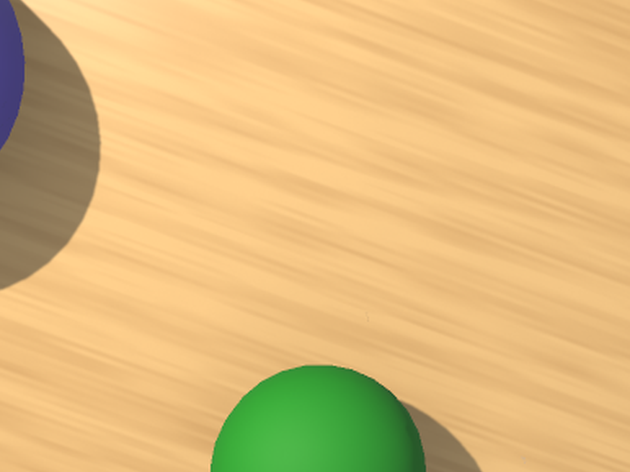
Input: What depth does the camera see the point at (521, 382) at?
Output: about 30.5 centimeters
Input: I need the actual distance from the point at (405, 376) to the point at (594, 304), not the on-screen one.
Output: about 7.1 centimeters
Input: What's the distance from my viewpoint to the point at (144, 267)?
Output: about 31.3 centimeters
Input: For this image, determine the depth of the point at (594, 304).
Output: about 30.2 centimeters
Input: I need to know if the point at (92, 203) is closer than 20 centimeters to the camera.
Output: no
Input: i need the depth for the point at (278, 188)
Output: about 30.8 centimeters
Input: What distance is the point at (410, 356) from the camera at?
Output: about 30.8 centimeters
